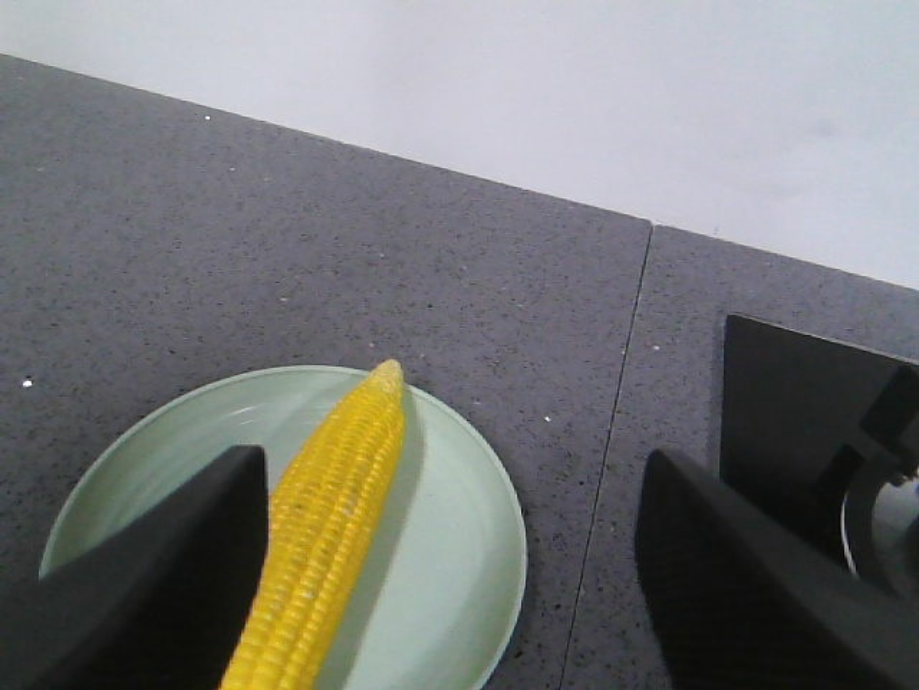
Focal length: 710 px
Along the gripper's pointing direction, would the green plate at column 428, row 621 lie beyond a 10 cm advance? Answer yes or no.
yes
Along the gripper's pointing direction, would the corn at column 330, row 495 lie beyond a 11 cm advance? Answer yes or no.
yes
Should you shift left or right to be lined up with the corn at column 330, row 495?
Confirmed: left.
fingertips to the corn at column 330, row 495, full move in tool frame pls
Measured from the fingertips in the gripper frame, the corn at column 330, row 495 lies 51 mm left, 97 mm down and 142 mm forward.
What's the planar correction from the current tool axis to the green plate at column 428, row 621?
Move the gripper 13 mm left and 152 mm down.
